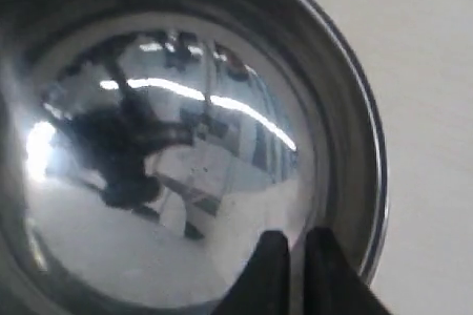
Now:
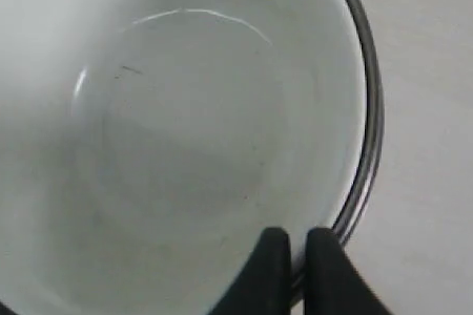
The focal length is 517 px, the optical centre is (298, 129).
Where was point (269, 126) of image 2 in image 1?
[294, 202]
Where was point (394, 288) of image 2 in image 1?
out of view
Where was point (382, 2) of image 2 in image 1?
[396, 79]
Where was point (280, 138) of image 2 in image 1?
[305, 214]
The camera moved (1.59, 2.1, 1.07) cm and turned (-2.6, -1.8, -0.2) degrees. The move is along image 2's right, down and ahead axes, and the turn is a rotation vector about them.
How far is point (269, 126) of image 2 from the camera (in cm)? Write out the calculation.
In image 1: (294, 202)
Lens distortion: small
With the camera's turn undone = (294, 202) rotated by (2.6, 1.8, 0.2) degrees = (310, 178)
Shift in y = 178 − 126 = 52 px
Pixels from centre = 178 − 129 = 49 px
Depth = (focal length × move down − pixels from centre × move ahead) / shift = (517 × 2.1 − 49 × 1.07) / 52 = (1085.7 − 52.43) / 52 = 1033.27 / 52 = 19.9 cm
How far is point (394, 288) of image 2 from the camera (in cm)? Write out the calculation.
In image 1: out of view, so can't triangulate
Estimated depth ≈ 19.5 cm
